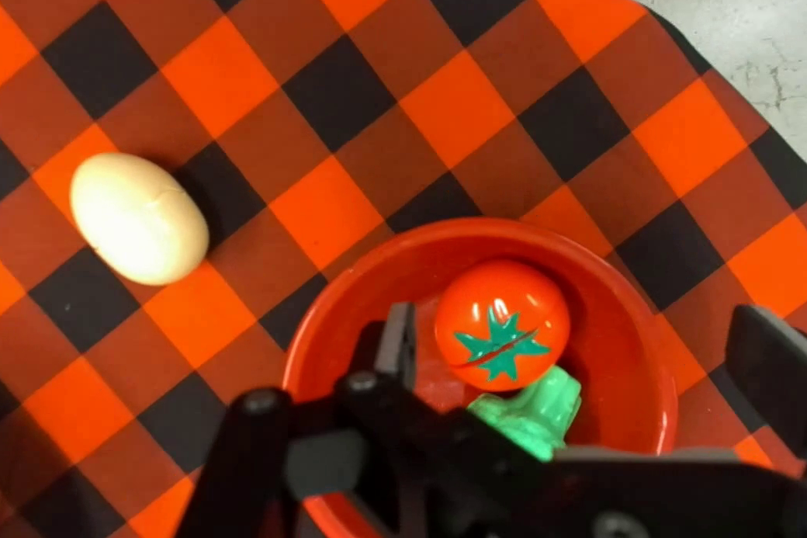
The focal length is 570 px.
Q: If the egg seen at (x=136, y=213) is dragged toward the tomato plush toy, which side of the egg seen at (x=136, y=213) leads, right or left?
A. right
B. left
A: A
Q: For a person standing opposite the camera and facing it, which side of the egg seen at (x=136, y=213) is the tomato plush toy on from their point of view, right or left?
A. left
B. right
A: A
